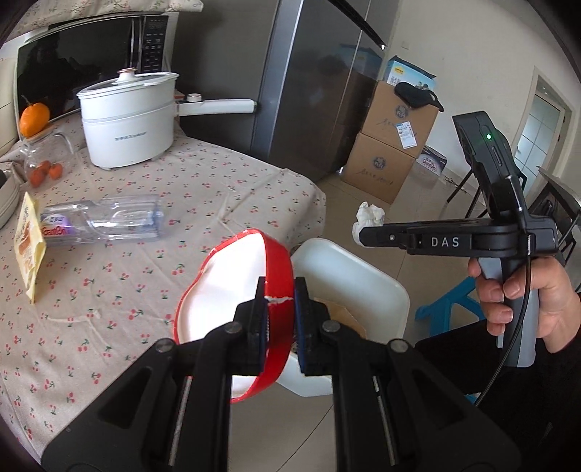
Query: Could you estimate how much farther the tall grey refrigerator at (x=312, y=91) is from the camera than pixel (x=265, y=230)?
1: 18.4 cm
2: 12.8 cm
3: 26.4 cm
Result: 3
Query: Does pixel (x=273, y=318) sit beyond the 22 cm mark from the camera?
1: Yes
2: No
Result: 2
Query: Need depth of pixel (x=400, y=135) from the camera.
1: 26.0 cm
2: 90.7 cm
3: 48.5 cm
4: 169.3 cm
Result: 2
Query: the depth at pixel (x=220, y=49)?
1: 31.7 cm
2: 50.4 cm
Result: 2
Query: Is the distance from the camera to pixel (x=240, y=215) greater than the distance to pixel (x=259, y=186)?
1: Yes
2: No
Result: 2
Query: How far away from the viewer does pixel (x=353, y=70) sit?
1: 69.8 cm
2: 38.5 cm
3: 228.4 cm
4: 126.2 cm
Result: 1
